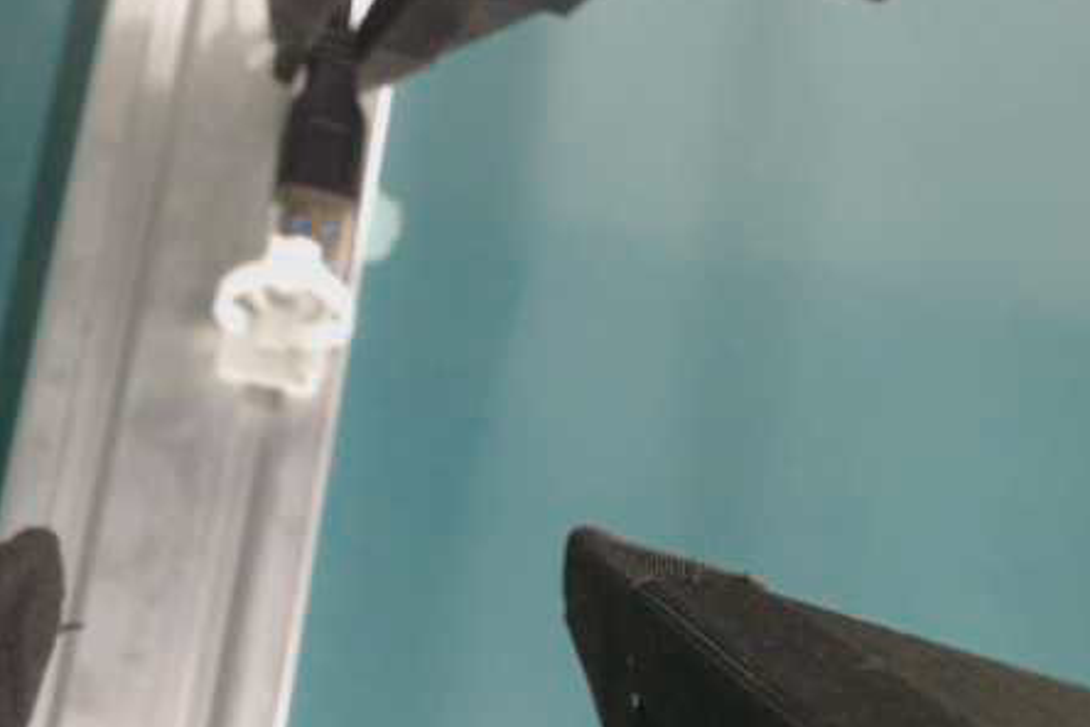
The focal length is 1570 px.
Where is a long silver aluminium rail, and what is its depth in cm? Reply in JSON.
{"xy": [175, 482], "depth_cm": 29.3}
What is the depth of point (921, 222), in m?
0.356
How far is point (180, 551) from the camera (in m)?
0.293
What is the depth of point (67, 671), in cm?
28.6
